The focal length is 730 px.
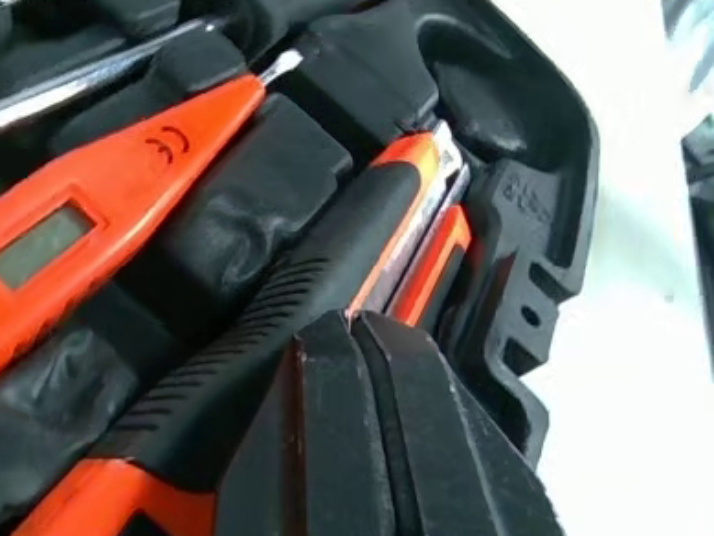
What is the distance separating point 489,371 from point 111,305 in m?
0.064

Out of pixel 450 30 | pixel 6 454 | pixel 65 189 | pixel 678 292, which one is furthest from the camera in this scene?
pixel 678 292

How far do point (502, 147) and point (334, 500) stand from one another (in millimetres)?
159

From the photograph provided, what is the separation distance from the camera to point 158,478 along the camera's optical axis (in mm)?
79

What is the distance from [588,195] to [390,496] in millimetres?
147

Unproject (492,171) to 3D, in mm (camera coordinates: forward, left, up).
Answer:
(185, -33, 24)

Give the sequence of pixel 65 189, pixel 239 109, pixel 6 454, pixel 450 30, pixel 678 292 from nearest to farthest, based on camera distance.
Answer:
pixel 6 454, pixel 65 189, pixel 239 109, pixel 450 30, pixel 678 292

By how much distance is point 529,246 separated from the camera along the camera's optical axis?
169mm

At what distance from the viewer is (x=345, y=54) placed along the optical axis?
17.1 cm

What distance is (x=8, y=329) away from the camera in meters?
0.083

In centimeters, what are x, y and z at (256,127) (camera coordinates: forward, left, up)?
(13.4, 1.9, 2.6)

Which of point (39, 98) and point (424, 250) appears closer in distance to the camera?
point (39, 98)

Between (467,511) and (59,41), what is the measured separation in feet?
0.343

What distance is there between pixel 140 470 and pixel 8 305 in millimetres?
27

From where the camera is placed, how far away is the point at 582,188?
0.643 ft

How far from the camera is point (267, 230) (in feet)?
0.397

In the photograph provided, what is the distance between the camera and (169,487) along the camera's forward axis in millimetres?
78

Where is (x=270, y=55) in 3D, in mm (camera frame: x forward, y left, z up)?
(163, 19, 47)

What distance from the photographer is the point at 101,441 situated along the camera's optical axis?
3.29 inches

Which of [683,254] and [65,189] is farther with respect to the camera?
[683,254]

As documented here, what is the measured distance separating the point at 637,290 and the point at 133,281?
0.186 m

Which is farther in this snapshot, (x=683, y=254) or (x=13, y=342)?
(x=683, y=254)

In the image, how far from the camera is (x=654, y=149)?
34.9 centimetres
